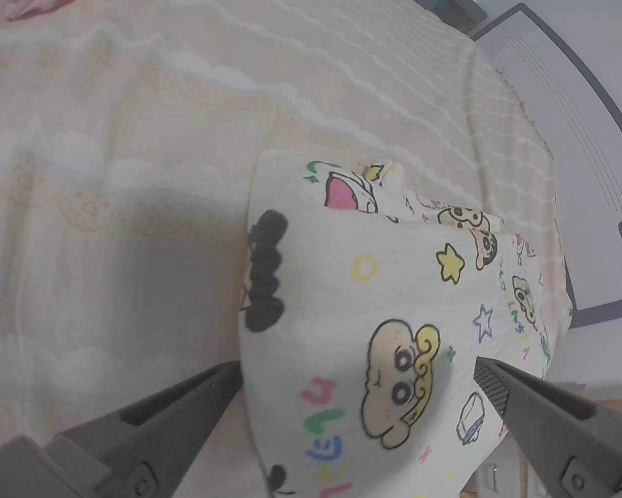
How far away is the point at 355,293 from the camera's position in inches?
3.23

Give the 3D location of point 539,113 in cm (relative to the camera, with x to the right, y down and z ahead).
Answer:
(88.3, -55.5, 61.6)

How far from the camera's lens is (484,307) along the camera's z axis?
0.396ft

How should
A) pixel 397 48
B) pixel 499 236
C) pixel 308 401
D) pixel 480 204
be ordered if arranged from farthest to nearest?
pixel 397 48 > pixel 480 204 > pixel 499 236 > pixel 308 401

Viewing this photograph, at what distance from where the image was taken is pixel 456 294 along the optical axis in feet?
0.35

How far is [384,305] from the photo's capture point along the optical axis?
0.09 meters

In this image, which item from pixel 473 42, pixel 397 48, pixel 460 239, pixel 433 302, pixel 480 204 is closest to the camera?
pixel 433 302

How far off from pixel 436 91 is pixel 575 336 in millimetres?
930

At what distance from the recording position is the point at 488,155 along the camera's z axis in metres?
0.36

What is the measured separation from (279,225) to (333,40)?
24.1 cm

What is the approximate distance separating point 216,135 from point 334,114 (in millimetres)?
91

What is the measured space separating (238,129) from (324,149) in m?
0.06

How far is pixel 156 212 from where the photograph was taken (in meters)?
0.09

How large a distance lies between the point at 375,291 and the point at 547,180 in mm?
745

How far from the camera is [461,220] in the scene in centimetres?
16.7

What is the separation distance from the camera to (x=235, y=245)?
10.3 cm

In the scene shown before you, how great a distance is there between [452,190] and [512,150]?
0.38 meters

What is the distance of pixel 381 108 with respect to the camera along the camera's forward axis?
8.03 inches

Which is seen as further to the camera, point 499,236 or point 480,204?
point 480,204

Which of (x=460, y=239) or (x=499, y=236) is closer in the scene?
(x=460, y=239)

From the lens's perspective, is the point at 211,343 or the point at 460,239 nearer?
the point at 211,343

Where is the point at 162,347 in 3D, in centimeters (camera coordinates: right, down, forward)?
(-5.4, 3.5, 7.9)

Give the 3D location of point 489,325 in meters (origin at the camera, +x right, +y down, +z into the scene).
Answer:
(0.107, 0.048, 0.119)
